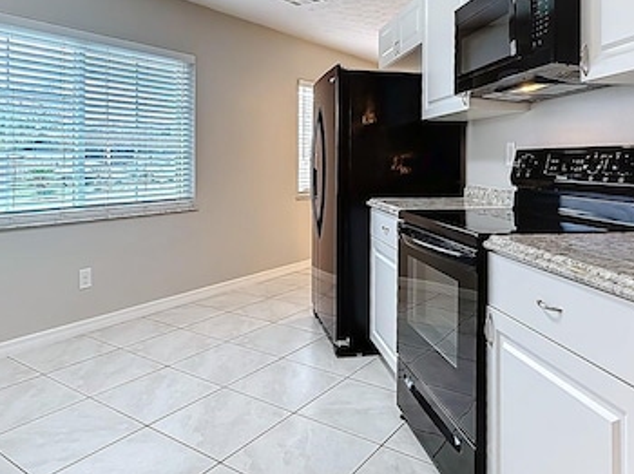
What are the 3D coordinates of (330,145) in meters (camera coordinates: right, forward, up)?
(0.09, 3.14, 0.58)

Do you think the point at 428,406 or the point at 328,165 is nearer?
the point at 428,406

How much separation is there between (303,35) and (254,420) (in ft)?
12.7

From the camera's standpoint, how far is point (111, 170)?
11.7 feet

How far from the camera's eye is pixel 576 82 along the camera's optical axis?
66.1 inches

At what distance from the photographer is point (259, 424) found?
7.38 feet

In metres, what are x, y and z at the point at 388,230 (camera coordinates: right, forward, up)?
(0.37, 2.58, 0.04)

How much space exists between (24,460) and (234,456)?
2.55 feet

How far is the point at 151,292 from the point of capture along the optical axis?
3.91m

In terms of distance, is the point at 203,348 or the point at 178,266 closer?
the point at 203,348

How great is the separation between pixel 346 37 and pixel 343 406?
3772 millimetres

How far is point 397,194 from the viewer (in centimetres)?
306

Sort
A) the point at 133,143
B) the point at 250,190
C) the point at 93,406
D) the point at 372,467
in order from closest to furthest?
the point at 372,467, the point at 93,406, the point at 133,143, the point at 250,190

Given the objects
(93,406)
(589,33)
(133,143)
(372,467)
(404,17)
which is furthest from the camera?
(133,143)

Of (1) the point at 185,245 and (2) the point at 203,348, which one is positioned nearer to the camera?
(2) the point at 203,348

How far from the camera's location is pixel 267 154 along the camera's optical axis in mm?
4837

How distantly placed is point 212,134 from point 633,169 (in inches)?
132

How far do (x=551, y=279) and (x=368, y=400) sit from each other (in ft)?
4.87

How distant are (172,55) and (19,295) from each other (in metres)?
2.01

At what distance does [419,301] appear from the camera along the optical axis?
6.79 ft

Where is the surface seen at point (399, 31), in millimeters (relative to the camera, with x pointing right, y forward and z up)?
(533, 3164, 1331)

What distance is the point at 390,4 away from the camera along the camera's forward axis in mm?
3750

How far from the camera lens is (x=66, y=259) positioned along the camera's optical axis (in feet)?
11.0
